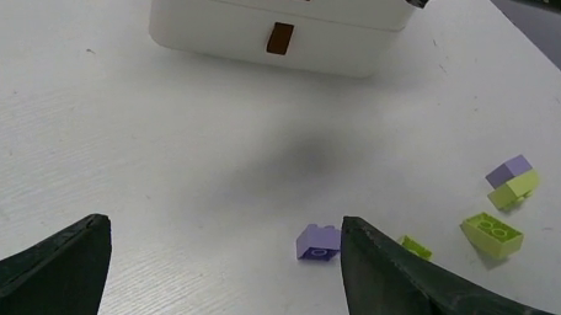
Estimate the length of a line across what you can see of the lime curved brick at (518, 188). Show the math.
Physical span ≈ 5.4 cm
Edges: (493, 203), (537, 177)
Span in the image = √((537 − 493)² + (203 − 177)²) = 51 px
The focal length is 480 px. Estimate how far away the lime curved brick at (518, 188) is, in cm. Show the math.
Distance = focal length × physical span / span in the image = 480 × 5.4 / 51 = 50.8 cm
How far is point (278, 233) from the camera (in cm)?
44.8
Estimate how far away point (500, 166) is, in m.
0.522
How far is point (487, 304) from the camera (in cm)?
8.0
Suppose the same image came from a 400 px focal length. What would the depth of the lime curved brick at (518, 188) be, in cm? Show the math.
Distance = focal length × physical span / span in the image = 400 × 5.4 / 51 = 42.4 cm
